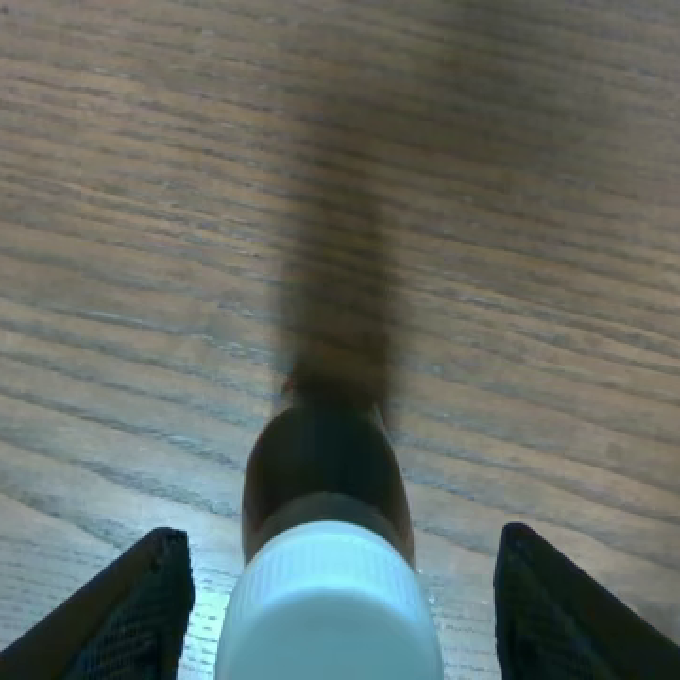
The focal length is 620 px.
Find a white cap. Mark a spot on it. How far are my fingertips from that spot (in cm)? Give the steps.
Where the fingertips would meet: pixel (322, 559), depth ≈ 9.5 cm
White cap: pixel (329, 620), depth ≈ 7.3 cm
Forward = object depth - fingertip depth = 7.3 - 9.5 = -2.2 cm
Right of the fingertips ≈ 0.1 cm
Down from the fingertips ≈ -0.1 cm
Distance = √(forward² + right² + down²) = √((-2.2)² + 0.1² + (-0.1)²) = 2.2 cm
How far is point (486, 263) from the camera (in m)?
0.18
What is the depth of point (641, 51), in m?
0.18
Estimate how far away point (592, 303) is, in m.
0.18
